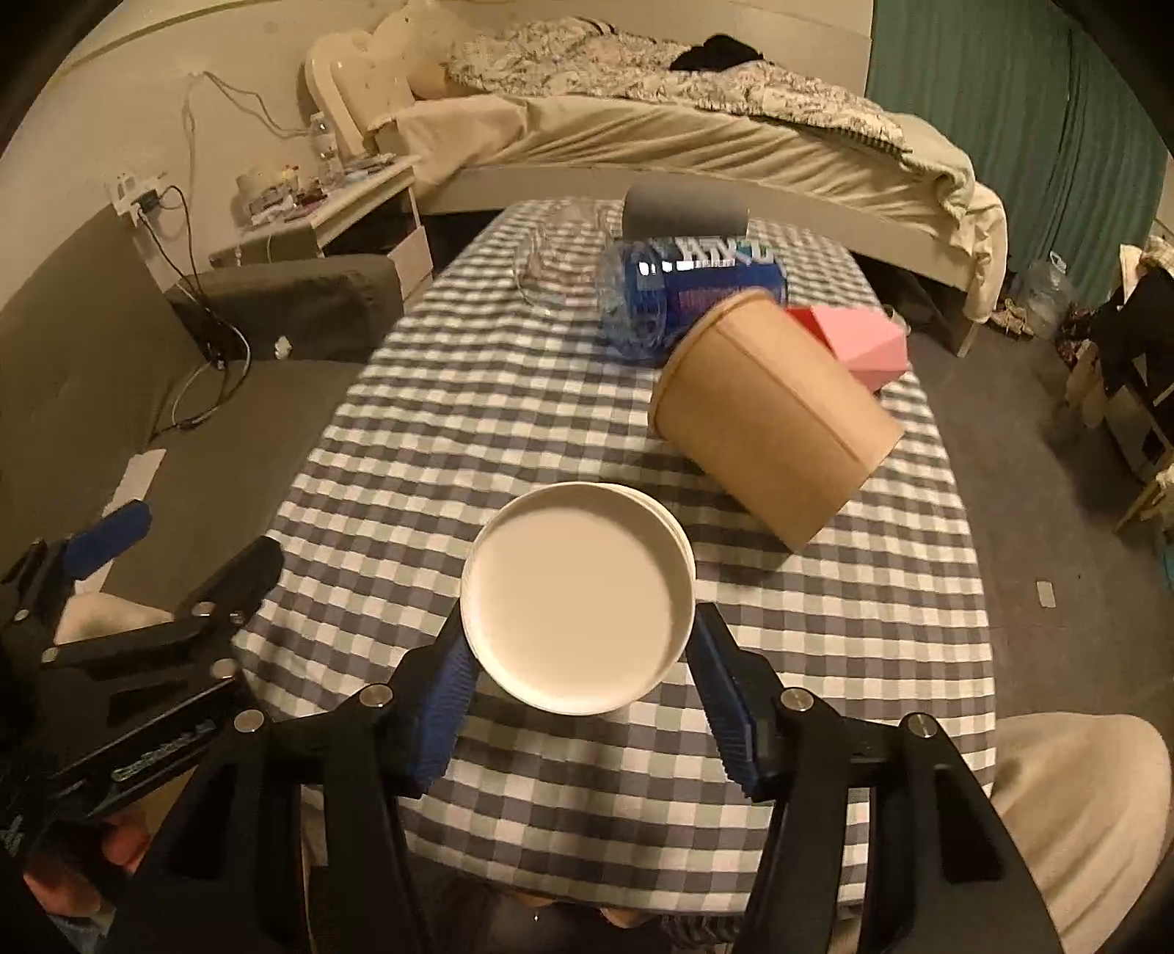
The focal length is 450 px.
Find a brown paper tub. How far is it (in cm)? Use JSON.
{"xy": [752, 395], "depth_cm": 15.9}
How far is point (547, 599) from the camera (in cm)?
9.8
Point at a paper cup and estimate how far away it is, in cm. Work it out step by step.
Position in the image: (577, 581)
Opposite edges: (461, 598), (694, 598)
Apparent span = 694 - 461 = 233 px
Real span ~ 5.2 cm
Distance from the camera = focal length * real span / apparent span = 450 * 5.2 / 233 = 10.0 cm
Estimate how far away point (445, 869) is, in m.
0.12
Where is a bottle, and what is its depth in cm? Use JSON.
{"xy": [654, 286], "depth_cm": 22.7}
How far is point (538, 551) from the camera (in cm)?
10.2
